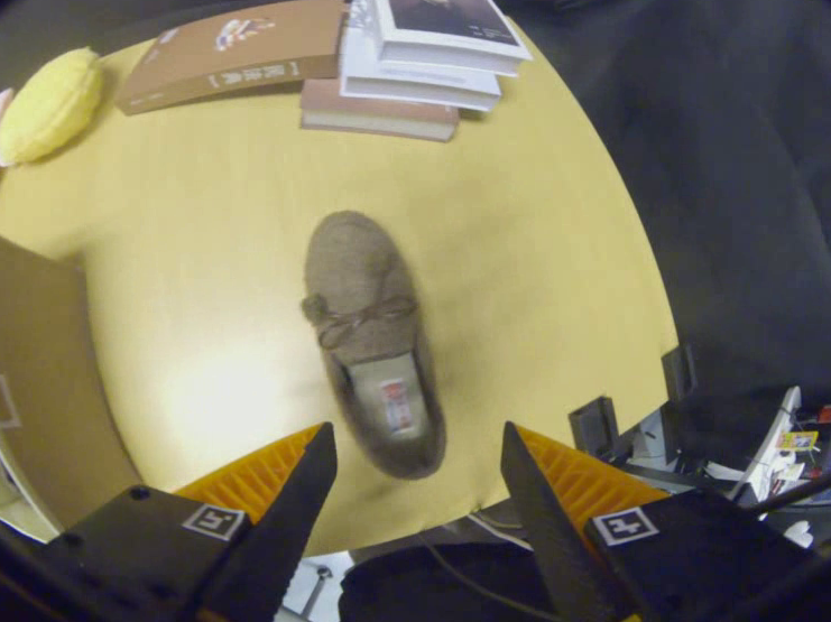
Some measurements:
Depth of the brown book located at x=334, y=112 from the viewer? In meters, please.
0.315m.
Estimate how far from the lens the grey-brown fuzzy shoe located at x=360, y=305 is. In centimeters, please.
23.9cm.
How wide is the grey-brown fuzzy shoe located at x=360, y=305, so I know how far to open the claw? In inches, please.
2.8in.
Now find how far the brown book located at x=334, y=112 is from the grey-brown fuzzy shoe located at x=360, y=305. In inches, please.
9.2in.
